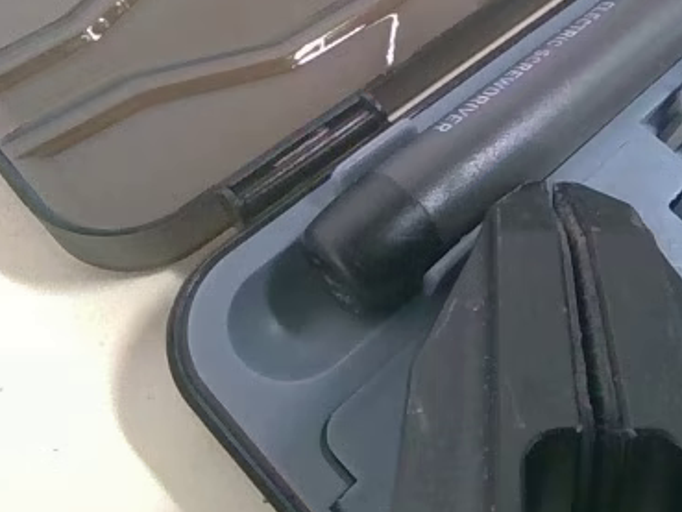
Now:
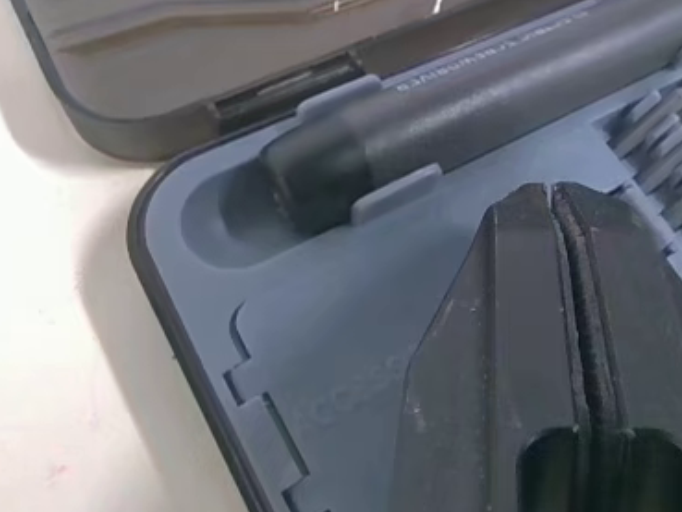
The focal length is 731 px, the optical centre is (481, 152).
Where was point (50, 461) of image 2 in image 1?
out of view
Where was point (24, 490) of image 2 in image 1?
out of view
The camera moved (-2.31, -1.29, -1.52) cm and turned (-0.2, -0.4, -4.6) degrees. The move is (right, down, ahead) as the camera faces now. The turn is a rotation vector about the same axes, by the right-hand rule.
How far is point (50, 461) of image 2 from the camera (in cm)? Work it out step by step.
Same point in image 1: out of view, so can't triangulate
Depth ≈ 9.6 cm
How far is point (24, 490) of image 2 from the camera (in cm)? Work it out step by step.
Same point in image 1: out of view, so can't triangulate
Depth ≈ 9.4 cm
